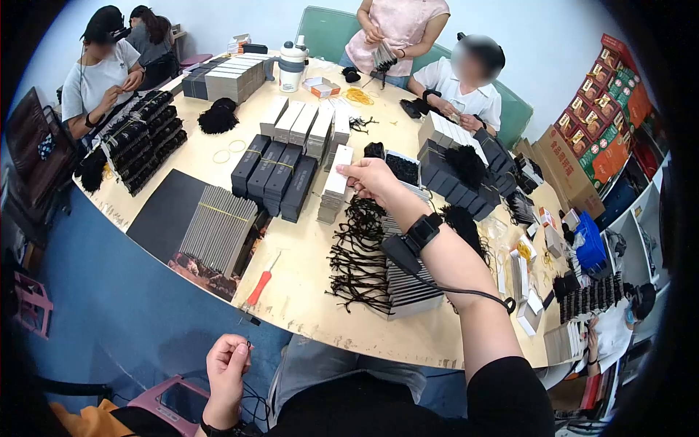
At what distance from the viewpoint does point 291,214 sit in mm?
412

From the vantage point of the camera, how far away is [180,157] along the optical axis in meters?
0.448

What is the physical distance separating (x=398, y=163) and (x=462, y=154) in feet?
0.630

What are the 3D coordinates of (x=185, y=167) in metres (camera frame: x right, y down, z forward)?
(-0.355, -0.118, 0.434)

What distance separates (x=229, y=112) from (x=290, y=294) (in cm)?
51.8

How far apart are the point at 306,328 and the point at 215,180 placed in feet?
1.161

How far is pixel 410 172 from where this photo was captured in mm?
563

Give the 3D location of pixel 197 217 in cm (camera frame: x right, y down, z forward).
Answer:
(-22.3, 0.1, 31.3)

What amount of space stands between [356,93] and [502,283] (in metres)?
0.816

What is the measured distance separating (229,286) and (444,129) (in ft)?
2.263

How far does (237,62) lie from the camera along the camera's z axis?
581 millimetres

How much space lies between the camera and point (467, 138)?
608 mm

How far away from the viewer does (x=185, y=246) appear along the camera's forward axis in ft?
0.949

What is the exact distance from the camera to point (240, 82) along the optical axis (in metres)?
0.545

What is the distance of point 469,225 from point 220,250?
0.588 metres

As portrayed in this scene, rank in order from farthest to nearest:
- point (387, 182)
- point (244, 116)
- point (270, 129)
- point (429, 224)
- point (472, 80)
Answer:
point (472, 80)
point (244, 116)
point (270, 129)
point (387, 182)
point (429, 224)

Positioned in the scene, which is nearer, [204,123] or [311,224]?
[311,224]

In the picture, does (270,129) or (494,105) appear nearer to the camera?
(270,129)

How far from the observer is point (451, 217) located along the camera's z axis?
1.789 ft

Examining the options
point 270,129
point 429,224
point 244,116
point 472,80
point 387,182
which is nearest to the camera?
point 429,224

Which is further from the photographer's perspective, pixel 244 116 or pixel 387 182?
pixel 244 116

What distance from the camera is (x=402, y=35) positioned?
727mm

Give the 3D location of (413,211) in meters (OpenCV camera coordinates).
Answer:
(0.116, -0.008, 0.316)
